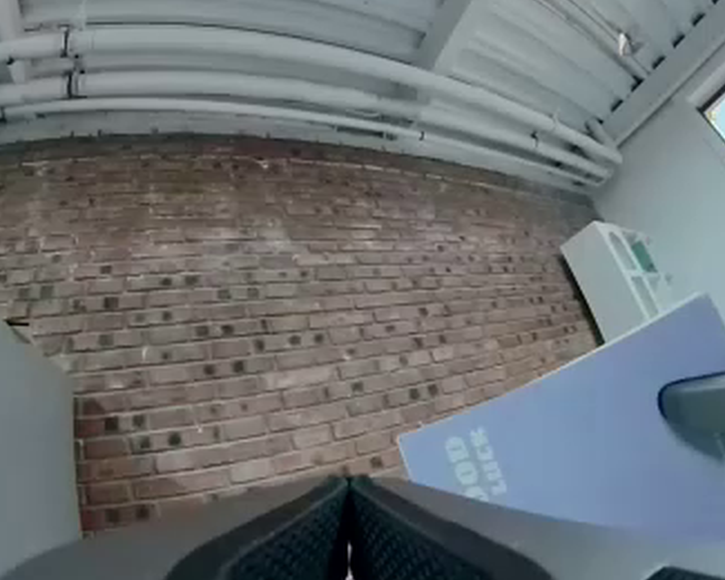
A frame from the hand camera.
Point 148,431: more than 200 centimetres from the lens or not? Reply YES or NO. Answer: NO
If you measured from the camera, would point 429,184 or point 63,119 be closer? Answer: point 63,119
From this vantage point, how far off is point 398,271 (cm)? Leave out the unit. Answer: 132.4
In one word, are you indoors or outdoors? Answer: Indoors
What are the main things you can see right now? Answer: Brick wall, white pipes, blue panel, white cabinet-like unit, dark gripper
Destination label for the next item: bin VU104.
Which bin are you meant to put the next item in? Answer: The next item should go in bin VU104.
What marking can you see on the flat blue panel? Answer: It has pale block lettering, including the word "LUCK".
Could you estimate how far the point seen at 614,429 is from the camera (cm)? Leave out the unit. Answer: 18.2
